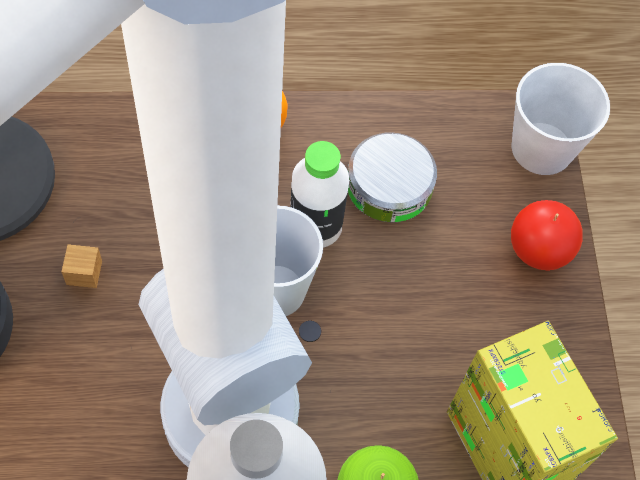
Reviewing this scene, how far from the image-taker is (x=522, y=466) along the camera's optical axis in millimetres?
801

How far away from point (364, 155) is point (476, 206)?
12.2 cm

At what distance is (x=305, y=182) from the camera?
919 millimetres

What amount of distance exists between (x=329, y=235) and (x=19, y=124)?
32.3 centimetres

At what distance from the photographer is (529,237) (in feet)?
3.158

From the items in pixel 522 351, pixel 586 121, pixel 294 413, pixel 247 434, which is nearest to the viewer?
pixel 247 434

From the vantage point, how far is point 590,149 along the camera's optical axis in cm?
209.4

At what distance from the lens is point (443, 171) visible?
1049mm

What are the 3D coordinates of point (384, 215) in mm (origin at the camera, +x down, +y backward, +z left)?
(-23, -1004, -61)

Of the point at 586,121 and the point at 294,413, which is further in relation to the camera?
the point at 586,121

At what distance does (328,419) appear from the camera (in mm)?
927

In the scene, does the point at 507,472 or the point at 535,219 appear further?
the point at 535,219

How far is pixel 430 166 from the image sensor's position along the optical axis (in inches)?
39.75

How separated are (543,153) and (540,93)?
70 mm

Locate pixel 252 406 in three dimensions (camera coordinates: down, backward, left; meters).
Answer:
(0.120, -0.764, 0.049)

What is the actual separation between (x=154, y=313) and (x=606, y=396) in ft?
1.438

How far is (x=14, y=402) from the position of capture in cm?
92.0
